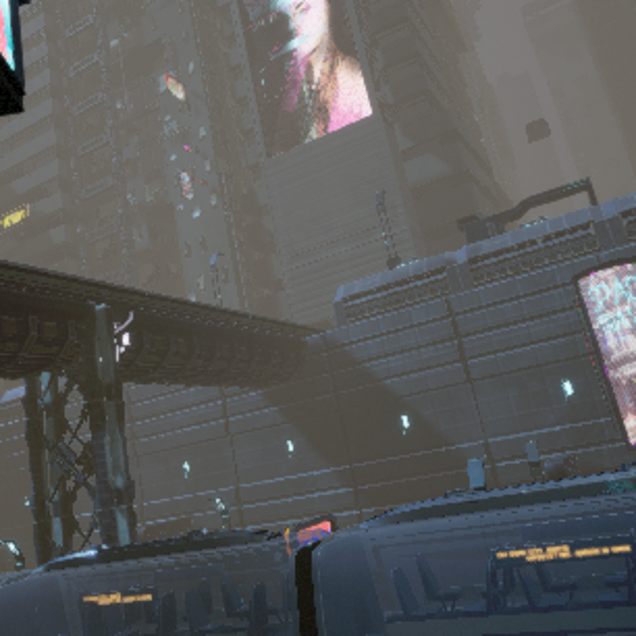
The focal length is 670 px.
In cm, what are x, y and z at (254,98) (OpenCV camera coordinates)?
(-477, -1625, 4776)

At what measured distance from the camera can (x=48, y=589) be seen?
16.3 metres

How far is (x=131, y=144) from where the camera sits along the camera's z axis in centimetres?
5474

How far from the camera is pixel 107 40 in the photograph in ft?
182

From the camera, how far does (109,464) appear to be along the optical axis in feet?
61.9

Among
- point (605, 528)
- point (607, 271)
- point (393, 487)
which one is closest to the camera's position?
point (605, 528)

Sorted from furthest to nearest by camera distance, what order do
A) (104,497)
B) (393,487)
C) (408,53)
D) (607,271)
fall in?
(408,53)
(393,487)
(607,271)
(104,497)

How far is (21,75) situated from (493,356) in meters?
26.2

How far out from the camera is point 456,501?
11331 millimetres

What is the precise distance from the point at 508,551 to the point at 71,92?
58.1 meters

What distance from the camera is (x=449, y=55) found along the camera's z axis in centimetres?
6465

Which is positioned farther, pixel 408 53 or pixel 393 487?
pixel 408 53

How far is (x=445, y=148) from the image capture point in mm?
44157

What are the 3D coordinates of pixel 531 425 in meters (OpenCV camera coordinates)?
(8.18, 4.06, 26.85)

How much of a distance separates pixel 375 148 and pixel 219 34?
27.4 meters

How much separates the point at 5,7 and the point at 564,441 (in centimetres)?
2627

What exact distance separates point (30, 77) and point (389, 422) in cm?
4863

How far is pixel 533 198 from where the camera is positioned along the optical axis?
30456 mm

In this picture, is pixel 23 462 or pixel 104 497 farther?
pixel 23 462

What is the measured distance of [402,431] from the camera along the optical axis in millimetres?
29073

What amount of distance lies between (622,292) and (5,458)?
34.4 metres

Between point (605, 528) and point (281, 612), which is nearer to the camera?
point (605, 528)

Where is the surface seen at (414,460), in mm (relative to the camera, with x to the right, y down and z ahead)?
(3915, 5822, 28503)
